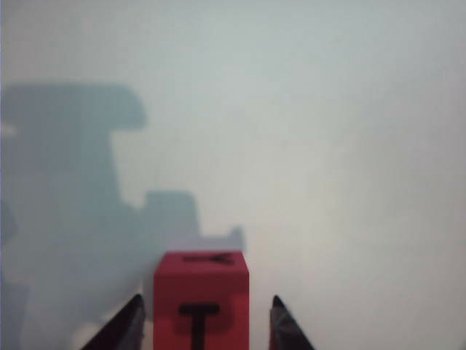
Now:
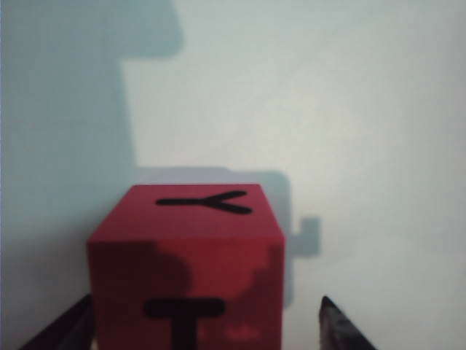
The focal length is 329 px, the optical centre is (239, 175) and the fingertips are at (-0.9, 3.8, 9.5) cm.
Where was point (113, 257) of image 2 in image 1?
[168, 283]
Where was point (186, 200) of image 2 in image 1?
[199, 258]
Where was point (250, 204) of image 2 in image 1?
[234, 260]
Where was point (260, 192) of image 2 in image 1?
[241, 254]
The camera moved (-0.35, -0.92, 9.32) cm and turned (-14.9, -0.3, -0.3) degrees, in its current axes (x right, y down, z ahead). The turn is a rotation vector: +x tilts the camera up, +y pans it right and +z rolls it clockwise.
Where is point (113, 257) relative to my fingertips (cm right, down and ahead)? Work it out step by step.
Same point in image 1: (168, 283)
Lens distortion: small
Corrected for the turn = (168, 283) rotated by (14.9, 0.3, 0.3) degrees = (173, 193)
Parallax in y = 193 - 257 = -64 px
Pixels from centre = 193 - 175 = 18 px
Depth = (focal length * move down - pixels from centre * move ahead) / parallax = (329 * (-0.92) - 18 * 9.32) / (-64) = (-302.68 - 167.76) / (-64) = -470.44 / (-64) = 7.4 cm
Right of the camera = (x - centre x) * depth / focal length = (113 - 239) * 7.4 / 329 = -2.8 cm
Down from the camera = (y - centre y) * depth / focal length = (257 - 175) * 7.4 / 329 = 1.8 cm
From the fingertips = (right, down, depth) - fingertips = (-2.8, 1.8, 7.4) - (-0.9, 3.8, 9.5) = (-1.9, -2.0, -2.1) cm
If I closed now, would that point be between the fingertips? no
